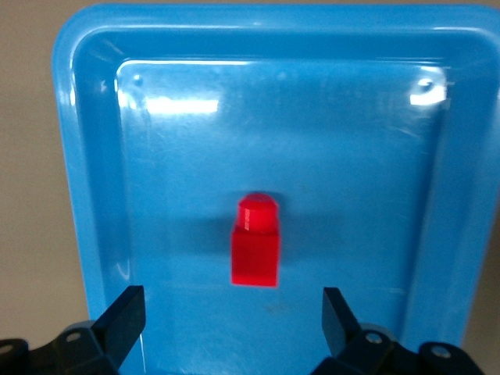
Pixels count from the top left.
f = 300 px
[request] The red block seen at 255,232: still ahead of the fingertips after they advance 0.045 m in the direction they face? Write 1 for yes and 0 for no.
[reply] 0
[request] sideways move needed to align with the blue tray seen at 355,113? Round it.
[reply] Estimate: 0.08 m right.
[request] gripper to the red block seen at 255,232: go left or go right?
[reply] Right!
[request] For pointing straight at the blue tray seen at 355,113, is the needed shift up or down in the camera frame?
[reply] Go up to aim at the blue tray seen at 355,113.
[request] Gripper vs the red block seen at 255,232 in the camera picture: move up or move down to point straight at it?
[reply] In the picture, up.
[request] How far should the end effector advance along its axis to be level with the blue tray seen at 355,113? Round it.
[reply] Close to 0.04 m.
